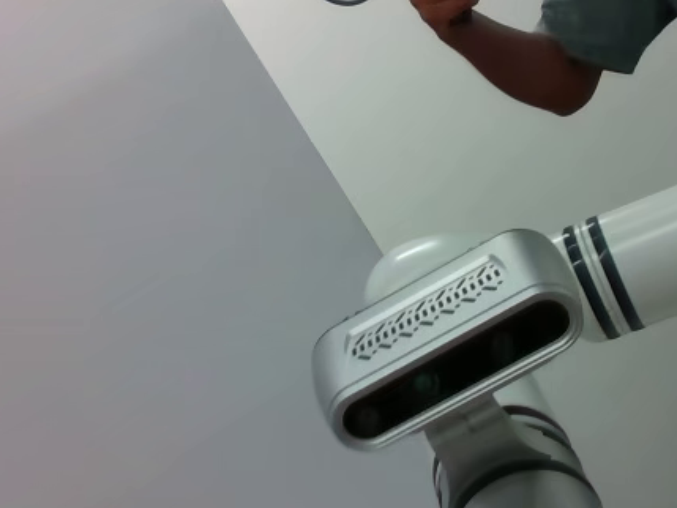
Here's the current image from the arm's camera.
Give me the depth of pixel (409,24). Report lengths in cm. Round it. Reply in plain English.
The distance from the camera to pixel (409,24) is 236 cm.
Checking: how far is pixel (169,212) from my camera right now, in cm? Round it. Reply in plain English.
From the viewpoint of this photo, pixel (169,212) is 81 cm away.
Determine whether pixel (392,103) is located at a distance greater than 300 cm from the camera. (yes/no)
no
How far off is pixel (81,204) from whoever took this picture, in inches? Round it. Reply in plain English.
From where the picture was taken, pixel (81,204) is about 32 in away.
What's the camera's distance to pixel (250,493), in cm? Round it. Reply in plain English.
From where the picture was taken, pixel (250,493) is about 79 cm away.
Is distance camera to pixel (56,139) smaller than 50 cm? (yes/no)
no
